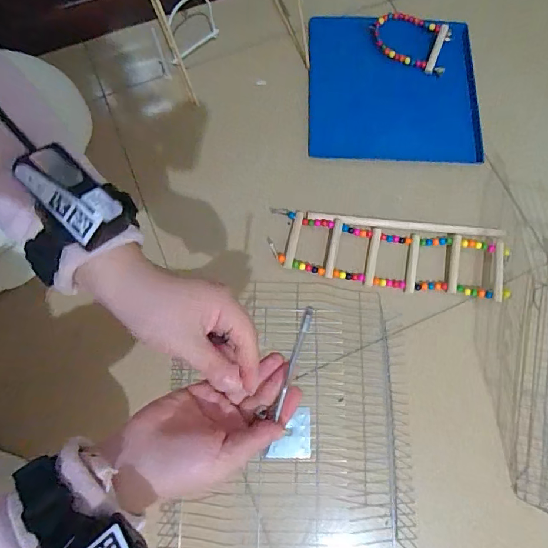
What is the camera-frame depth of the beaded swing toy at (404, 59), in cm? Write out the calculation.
Opposite edges: (371, 24), (449, 42)
Real size parallel to the image plane ≈ 15.4 cm
Size in the image = √((449 - 371)² + (42 - 24)²) = 80 px
Focal length ≈ 420 px
Distance = focal length × real size / size in the image = 420 × 15.4 / 80 = 80.8 cm
